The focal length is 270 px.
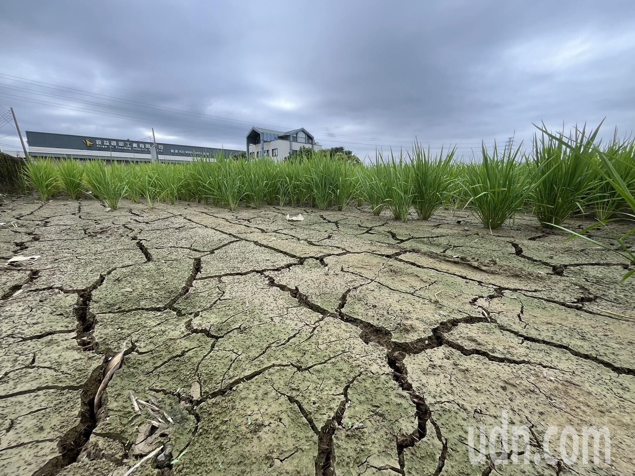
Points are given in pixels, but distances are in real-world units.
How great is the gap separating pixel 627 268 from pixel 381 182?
187cm

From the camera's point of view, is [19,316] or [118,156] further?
[118,156]

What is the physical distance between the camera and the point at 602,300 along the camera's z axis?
3.67 feet

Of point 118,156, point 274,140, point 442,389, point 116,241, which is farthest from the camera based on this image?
point 274,140

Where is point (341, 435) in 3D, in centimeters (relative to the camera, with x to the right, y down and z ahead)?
(5, 45, 60)

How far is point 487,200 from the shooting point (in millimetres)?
2141

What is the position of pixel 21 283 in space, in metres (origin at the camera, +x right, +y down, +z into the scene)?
(-1.42, 0.22, 1.27)

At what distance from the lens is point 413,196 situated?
254 cm

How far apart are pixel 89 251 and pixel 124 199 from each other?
10.0 ft

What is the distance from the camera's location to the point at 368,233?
226cm

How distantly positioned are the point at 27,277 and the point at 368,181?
8.97ft

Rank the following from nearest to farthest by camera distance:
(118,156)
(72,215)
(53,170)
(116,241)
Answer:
1. (116,241)
2. (72,215)
3. (53,170)
4. (118,156)

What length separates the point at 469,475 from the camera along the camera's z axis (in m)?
0.53

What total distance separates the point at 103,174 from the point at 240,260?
3.01m

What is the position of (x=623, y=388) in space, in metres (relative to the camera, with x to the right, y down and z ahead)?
(0.81, 0.40, 0.70)

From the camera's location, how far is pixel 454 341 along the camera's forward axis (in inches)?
35.3

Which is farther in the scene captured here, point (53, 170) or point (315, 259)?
point (53, 170)

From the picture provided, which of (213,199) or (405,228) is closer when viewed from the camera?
(405,228)

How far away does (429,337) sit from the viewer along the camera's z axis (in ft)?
3.01

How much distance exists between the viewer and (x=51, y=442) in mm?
584

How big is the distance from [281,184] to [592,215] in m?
3.23

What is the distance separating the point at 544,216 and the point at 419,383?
83.4 inches

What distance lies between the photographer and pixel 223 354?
0.84m
